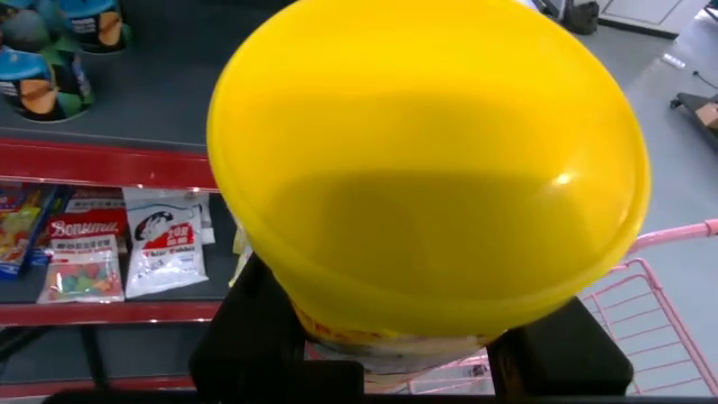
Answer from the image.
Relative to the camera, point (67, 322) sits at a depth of 0.649 m.
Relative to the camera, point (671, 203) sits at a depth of 2.167 m.
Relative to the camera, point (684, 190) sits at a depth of 2.253 m.
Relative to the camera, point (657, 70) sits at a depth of 2.910 m.
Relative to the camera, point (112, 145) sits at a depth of 0.344 m.
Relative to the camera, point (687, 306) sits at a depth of 1.668 m.
